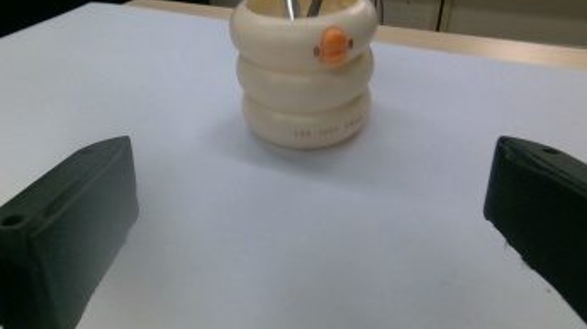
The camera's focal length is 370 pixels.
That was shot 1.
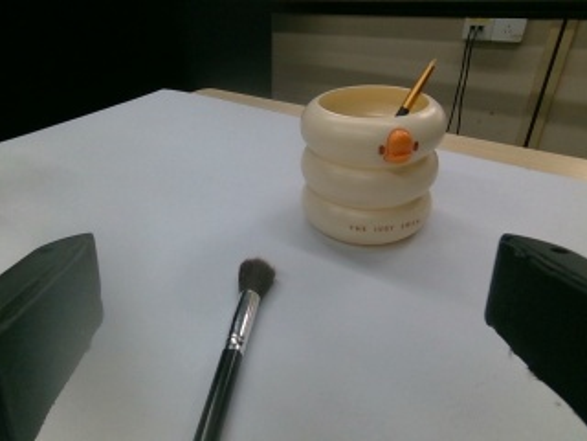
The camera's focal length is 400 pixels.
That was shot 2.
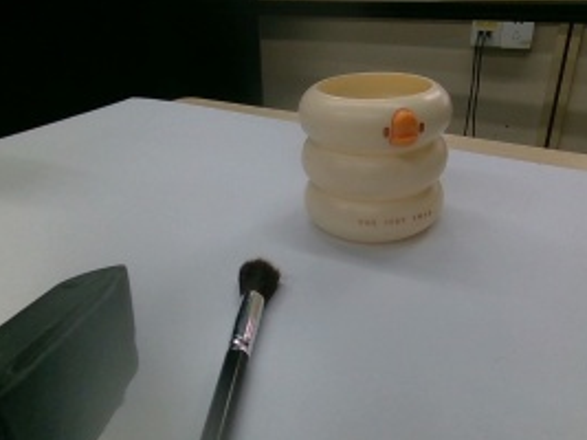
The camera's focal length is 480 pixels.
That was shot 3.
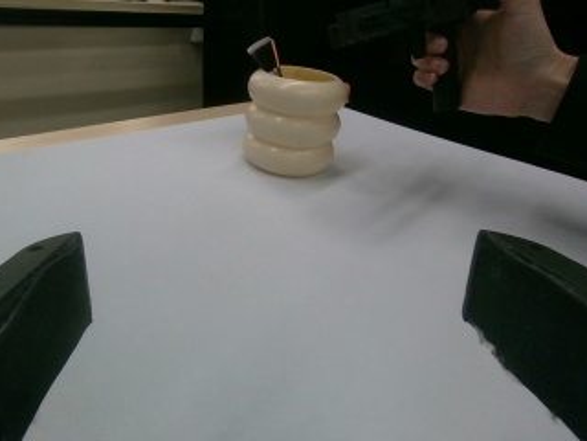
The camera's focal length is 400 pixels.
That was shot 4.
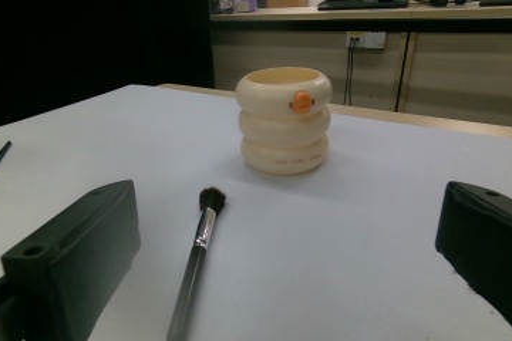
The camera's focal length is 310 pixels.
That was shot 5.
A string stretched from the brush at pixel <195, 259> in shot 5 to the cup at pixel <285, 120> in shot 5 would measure 160 millimeters.
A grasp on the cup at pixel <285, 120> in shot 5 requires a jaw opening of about 96 millimeters.
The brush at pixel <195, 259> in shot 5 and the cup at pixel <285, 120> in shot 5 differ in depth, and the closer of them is the brush.
